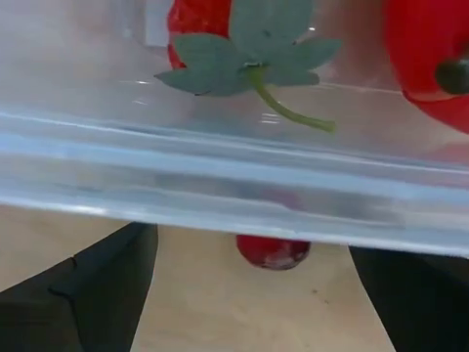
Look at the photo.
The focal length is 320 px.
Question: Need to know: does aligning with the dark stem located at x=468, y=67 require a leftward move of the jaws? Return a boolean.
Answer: false

